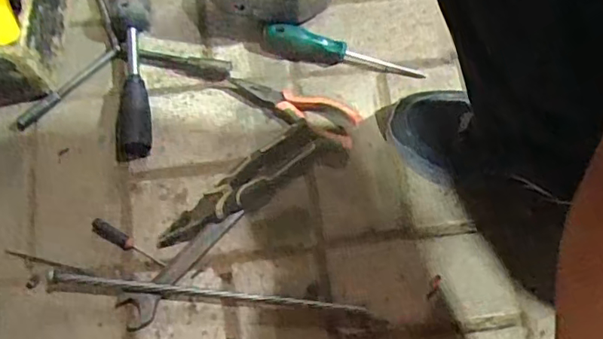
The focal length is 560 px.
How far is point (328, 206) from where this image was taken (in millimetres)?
600

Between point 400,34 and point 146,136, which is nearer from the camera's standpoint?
point 146,136

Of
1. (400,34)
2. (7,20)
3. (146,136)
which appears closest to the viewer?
(7,20)

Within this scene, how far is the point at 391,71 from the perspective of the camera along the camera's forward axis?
2.118 feet

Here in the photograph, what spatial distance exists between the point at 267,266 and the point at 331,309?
0.079 meters

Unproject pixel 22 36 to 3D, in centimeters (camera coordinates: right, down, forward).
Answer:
(-26.8, -12.8, 53.9)

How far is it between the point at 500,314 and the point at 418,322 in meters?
0.085

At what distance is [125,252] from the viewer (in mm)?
573

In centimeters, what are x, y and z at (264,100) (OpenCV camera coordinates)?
(-4.1, -7.7, 62.2)

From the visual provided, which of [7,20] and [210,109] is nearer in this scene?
[7,20]

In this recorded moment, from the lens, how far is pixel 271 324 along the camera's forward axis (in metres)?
0.560

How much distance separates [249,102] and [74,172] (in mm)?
201

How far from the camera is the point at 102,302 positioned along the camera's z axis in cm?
55.7

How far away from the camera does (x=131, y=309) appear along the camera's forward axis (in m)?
0.553

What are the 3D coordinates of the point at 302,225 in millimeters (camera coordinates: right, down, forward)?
(1, 60, 593)

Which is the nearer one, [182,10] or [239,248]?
[239,248]

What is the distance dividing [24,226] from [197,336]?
0.703 ft

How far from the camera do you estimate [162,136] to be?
1.996 ft

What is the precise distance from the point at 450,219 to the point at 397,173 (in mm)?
75

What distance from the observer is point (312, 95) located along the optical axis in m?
0.622

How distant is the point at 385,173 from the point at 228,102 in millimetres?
191

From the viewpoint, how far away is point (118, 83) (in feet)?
2.047

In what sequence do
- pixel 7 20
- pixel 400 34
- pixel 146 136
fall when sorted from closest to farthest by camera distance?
1. pixel 7 20
2. pixel 146 136
3. pixel 400 34
